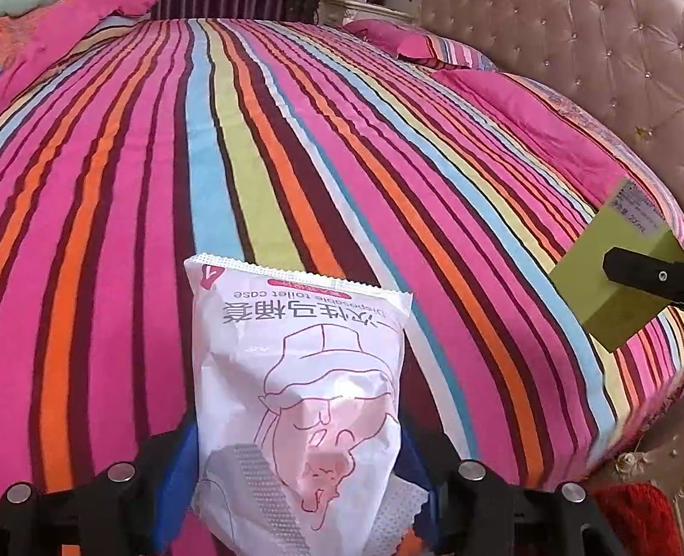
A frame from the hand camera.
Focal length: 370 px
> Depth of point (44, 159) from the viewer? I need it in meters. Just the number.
0.264
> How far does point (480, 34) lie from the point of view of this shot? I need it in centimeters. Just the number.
110.9
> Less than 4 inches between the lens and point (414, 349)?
Nope
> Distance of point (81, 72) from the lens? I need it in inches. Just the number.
18.1
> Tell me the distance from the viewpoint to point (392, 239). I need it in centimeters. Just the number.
28.7
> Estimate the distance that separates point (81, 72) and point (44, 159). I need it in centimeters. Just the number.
36.6
